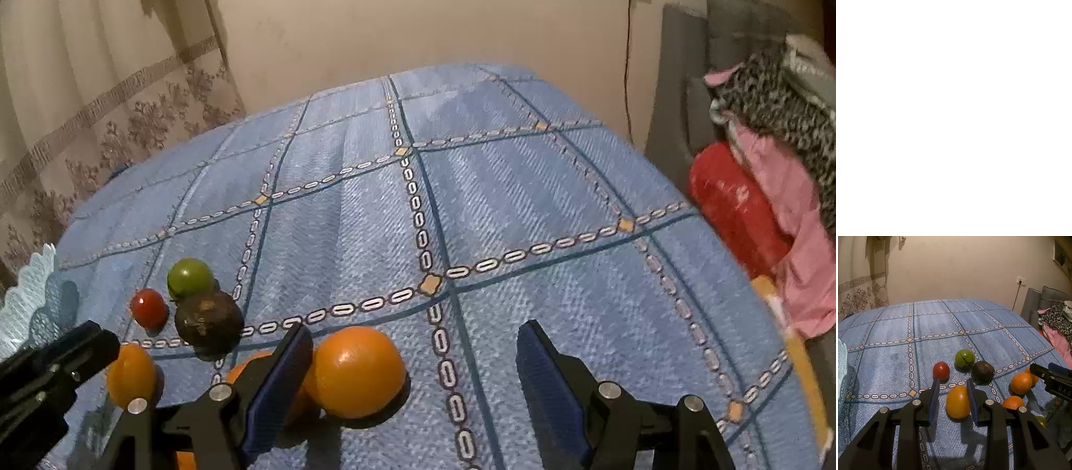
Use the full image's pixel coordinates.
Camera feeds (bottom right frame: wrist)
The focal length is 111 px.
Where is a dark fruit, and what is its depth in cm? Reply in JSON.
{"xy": [983, 371], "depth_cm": 16.5}
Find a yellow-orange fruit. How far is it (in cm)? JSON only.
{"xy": [958, 402], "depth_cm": 11.7}
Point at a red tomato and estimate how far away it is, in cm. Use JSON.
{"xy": [941, 370], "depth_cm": 16.3}
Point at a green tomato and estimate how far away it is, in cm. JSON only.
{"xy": [964, 358], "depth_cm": 17.7}
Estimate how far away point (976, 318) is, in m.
0.336
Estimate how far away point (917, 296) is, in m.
0.950
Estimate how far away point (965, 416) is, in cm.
12.0
